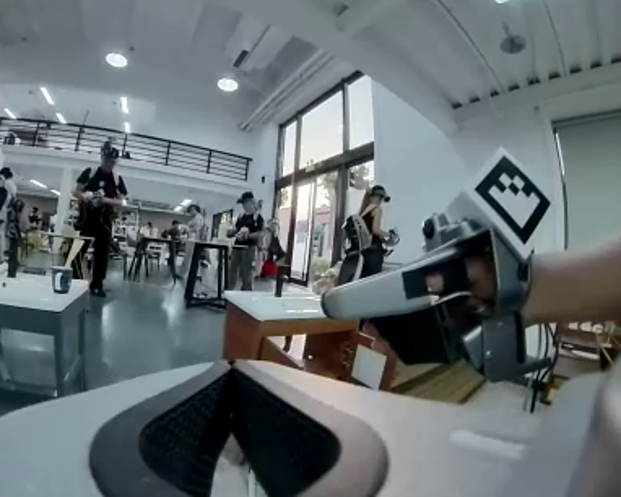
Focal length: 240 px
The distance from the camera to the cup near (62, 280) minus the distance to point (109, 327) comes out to -85 cm.
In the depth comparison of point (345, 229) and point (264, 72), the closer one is point (345, 229).
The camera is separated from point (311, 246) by 534 cm.
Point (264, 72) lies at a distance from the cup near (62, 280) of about 700 cm.
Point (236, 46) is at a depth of 435 cm.
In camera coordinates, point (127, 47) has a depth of 381 cm.
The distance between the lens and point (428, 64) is 216 cm.
